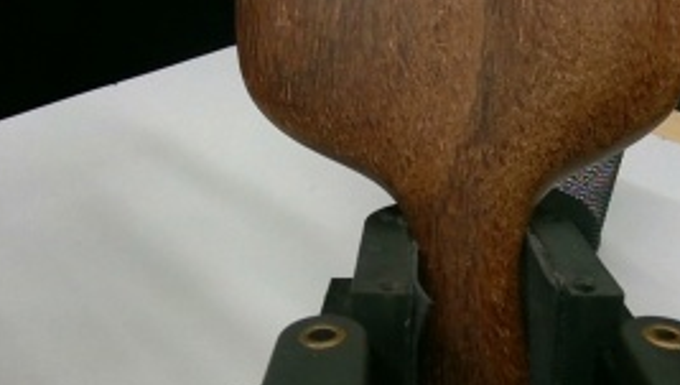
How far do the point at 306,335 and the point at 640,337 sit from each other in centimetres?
4.1

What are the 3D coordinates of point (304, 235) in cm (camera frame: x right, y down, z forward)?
(-2.0, 2.6, 33.6)

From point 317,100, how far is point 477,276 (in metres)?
0.03

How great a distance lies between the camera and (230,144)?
430 millimetres

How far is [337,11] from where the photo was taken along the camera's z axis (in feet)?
0.25

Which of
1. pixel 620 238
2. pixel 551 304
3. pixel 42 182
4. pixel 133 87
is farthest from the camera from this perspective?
pixel 133 87

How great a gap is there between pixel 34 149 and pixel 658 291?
430 millimetres

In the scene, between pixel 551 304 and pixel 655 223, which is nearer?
pixel 551 304

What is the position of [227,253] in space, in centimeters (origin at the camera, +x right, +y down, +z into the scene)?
(-6.3, 3.5, 32.8)

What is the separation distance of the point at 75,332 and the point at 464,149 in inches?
10.58

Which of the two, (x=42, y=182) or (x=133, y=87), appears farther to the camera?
(x=133, y=87)

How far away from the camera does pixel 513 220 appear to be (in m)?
0.07

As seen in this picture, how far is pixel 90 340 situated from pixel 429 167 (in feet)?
0.84

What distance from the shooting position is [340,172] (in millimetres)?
391

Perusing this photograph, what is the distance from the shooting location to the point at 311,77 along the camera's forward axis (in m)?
0.08

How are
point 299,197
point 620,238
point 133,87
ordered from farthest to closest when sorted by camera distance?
point 133,87, point 299,197, point 620,238

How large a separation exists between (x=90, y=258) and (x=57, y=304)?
3.5cm

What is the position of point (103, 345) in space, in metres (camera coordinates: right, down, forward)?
(-0.111, 0.073, 0.278)

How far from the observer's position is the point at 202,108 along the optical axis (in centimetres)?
47.9

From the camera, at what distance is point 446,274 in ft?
0.26

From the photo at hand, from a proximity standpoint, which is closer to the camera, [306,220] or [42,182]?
[306,220]

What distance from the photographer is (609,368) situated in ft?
0.21

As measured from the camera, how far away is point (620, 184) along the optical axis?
1.173 feet
